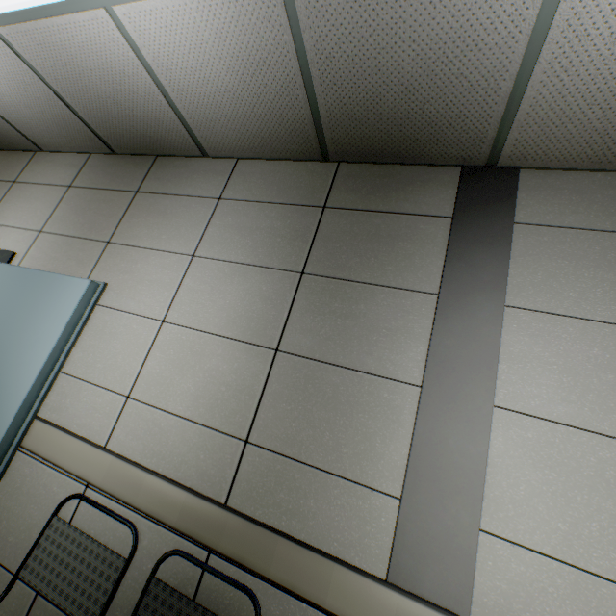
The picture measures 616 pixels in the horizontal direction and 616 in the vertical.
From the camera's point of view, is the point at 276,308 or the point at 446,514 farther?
the point at 276,308

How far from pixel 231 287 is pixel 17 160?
3.17 metres

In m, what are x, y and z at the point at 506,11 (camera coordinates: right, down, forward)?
(0.75, -1.12, 1.16)

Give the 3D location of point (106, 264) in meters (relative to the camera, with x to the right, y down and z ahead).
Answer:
(-1.51, -0.33, 2.30)

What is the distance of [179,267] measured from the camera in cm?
211

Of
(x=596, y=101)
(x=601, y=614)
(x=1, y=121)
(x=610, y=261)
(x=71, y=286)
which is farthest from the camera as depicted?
(x=1, y=121)

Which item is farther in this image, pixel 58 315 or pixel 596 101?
pixel 58 315

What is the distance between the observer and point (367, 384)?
1524 mm

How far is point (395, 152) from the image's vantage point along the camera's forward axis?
1886 mm

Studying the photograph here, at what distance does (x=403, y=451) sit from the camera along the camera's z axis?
138 cm

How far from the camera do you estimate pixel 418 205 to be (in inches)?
72.2

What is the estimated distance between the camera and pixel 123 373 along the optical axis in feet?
6.23

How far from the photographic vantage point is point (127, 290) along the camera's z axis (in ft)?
7.06

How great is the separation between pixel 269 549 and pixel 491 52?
2.30 m

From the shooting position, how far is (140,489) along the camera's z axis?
1552mm

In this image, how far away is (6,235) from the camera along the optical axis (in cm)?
275

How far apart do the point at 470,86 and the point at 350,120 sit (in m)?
0.61

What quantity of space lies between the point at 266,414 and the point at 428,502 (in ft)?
2.70

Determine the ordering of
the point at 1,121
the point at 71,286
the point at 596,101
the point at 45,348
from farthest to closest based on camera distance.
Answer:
the point at 1,121
the point at 71,286
the point at 45,348
the point at 596,101

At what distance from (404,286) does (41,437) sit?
2267 mm

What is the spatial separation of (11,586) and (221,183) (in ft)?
8.27

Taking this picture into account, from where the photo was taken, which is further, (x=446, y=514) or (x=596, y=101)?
(x=596, y=101)

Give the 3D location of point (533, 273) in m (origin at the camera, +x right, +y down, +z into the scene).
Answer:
(1.12, -0.17, 1.53)
